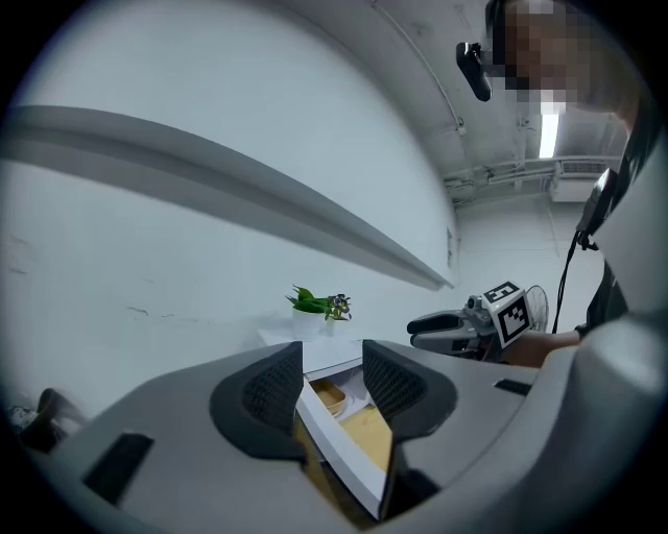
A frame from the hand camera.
### Distance to the spot at (357, 145) exceeds distance to the spot at (213, 305) by how much?
The spot at (357, 145) is farther from the camera than the spot at (213, 305) by 21.8 cm.

### Please report the distance between the lens and the spot at (233, 330).
The photo places the spot at (233, 330) at a depth of 46.4 cm.

### From where the camera sits, does the spot at (443, 272) lie nearer than the spot at (205, 217)? Answer yes or no.
no

### How far is the spot at (476, 318) away from the spot at (233, 330)?
The spot at (476, 318) and the spot at (233, 330) sit about 64.9 cm from each other.

### camera to the spot at (391, 381) distance pls
The scene depth at the spot at (391, 381) is 6.9 cm.

